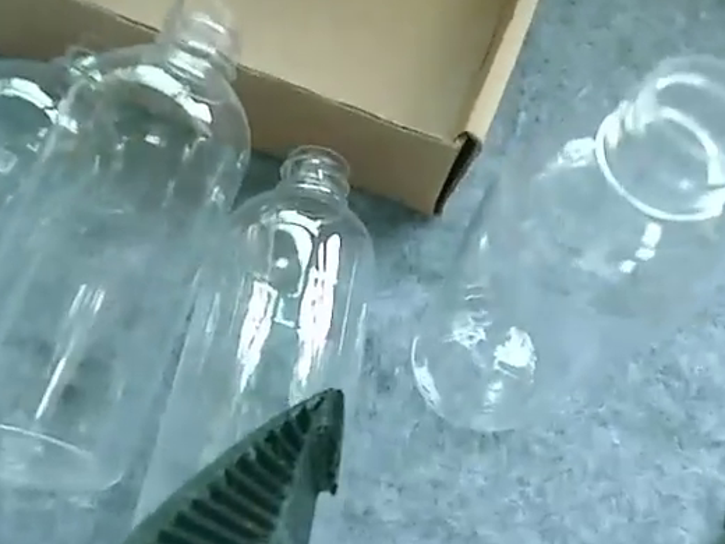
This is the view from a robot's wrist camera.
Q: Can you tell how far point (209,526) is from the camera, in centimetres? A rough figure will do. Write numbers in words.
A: Nine centimetres
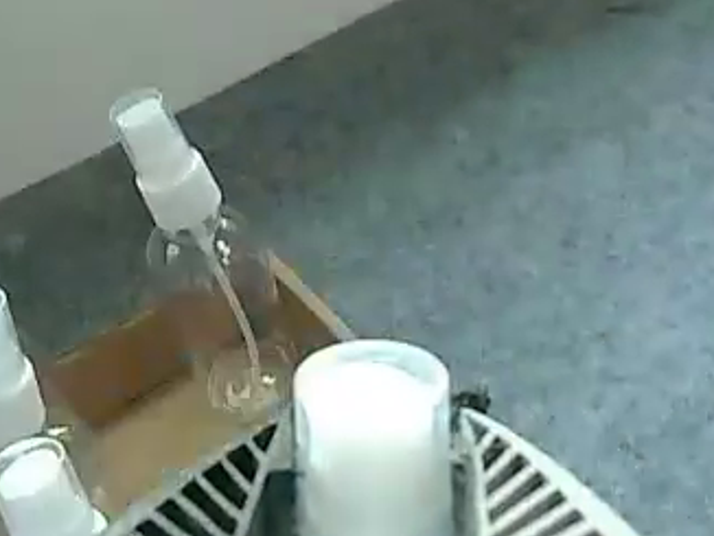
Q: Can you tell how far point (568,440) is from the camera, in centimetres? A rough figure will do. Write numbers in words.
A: Thirty-six centimetres
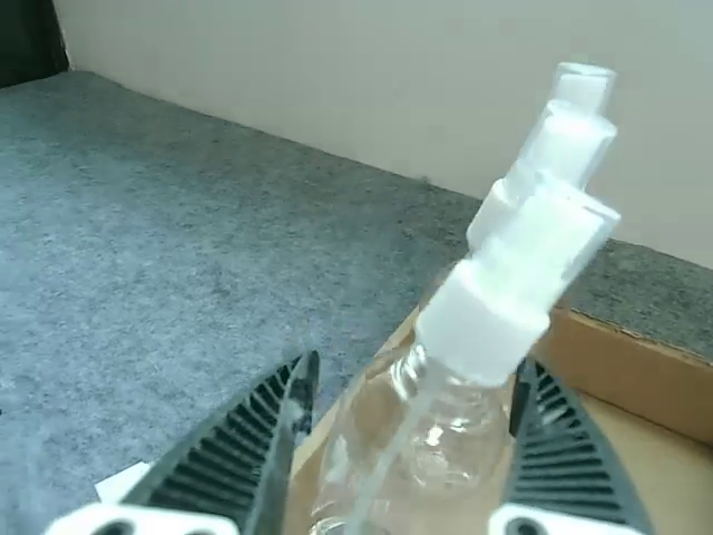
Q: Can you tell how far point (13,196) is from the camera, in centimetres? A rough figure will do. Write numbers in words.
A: Thirty-six centimetres
